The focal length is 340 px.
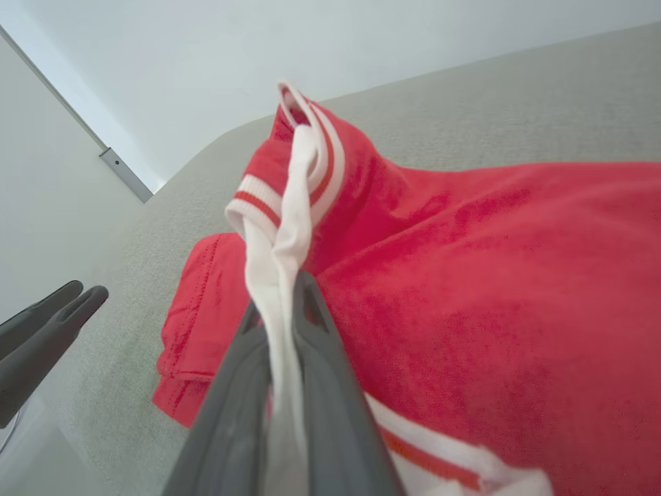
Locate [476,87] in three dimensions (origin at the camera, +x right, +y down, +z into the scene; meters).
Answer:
(0.128, -0.141, 0.319)

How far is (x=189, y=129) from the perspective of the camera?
0.864m

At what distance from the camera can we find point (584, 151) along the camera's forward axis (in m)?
0.193

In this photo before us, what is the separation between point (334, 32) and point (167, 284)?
0.482 meters

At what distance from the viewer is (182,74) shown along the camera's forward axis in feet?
2.489

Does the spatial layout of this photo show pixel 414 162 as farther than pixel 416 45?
No

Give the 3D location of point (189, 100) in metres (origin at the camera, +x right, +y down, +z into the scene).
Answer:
(-0.336, -0.350, 0.800)

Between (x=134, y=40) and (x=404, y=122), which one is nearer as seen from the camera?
(x=404, y=122)

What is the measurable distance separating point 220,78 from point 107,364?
0.645 meters

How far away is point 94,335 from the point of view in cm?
32.2

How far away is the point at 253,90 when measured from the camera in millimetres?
707

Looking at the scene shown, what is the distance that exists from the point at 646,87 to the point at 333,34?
1.540 ft

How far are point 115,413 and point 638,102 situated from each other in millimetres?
387

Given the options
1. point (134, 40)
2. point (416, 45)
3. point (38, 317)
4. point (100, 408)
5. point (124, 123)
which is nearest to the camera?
point (38, 317)

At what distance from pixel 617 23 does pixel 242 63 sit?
0.573m

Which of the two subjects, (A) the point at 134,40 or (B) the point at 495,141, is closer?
(B) the point at 495,141

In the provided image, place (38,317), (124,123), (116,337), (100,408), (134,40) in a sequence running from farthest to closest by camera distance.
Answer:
1. (124,123)
2. (134,40)
3. (116,337)
4. (100,408)
5. (38,317)

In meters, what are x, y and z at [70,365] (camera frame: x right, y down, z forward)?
(-0.261, 0.117, 0.304)

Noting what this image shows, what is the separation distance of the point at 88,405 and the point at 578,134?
0.387 m

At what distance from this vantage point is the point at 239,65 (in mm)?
682

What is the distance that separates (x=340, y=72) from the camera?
0.603m

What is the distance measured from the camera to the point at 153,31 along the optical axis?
71.0 cm

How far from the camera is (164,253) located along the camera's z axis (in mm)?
369
